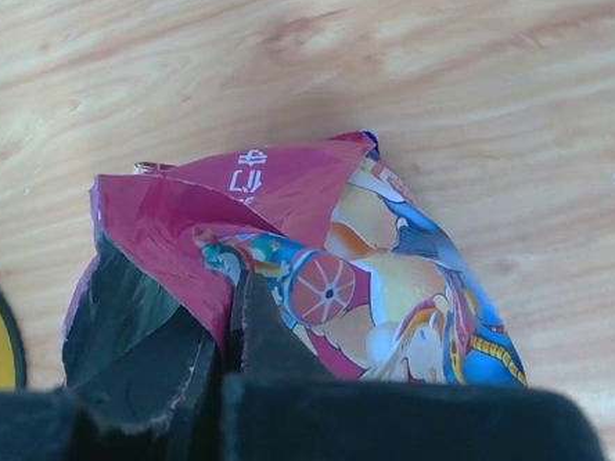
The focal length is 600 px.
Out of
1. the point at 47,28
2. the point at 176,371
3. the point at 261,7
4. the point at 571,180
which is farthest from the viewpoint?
the point at 47,28

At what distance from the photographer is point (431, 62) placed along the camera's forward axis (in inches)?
15.46

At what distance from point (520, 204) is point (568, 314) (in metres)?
0.075

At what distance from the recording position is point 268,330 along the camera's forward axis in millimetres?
100

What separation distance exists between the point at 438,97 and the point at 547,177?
84 mm

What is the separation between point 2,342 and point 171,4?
0.946 ft

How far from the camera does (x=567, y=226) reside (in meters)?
0.385

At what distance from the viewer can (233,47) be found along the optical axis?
16.27 inches

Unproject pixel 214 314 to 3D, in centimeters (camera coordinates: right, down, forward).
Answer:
(-1.7, 1.5, 10.6)

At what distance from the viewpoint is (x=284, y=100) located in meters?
0.409

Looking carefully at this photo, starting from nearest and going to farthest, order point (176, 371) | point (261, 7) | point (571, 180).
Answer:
1. point (176, 371)
2. point (571, 180)
3. point (261, 7)

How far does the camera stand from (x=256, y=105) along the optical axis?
413mm

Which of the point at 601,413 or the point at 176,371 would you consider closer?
the point at 176,371

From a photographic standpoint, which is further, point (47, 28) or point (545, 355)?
point (47, 28)

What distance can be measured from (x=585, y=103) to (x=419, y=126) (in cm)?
10.0

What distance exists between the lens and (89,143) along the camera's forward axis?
1.428 ft

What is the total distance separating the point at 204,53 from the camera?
1.368 feet

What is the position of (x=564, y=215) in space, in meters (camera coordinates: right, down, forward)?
(0.158, -0.010, 0.385)

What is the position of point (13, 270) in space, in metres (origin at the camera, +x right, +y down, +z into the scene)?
(-0.234, 0.032, 0.452)

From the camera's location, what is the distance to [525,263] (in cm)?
39.0

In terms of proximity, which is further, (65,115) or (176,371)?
(65,115)

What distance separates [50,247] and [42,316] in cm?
5.5

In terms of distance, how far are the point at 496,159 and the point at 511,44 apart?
73mm
